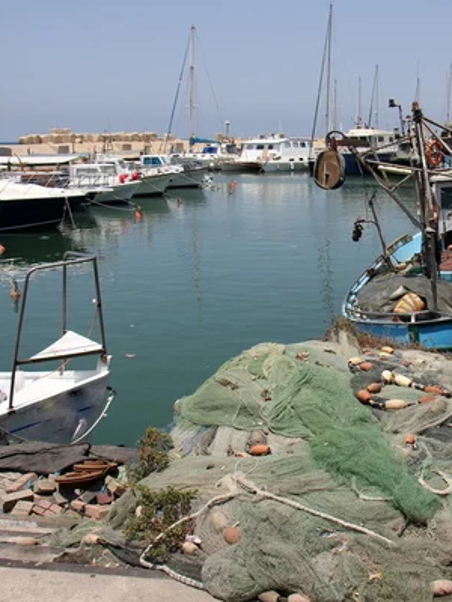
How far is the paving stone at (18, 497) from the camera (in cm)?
574.2
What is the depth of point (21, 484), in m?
6.199
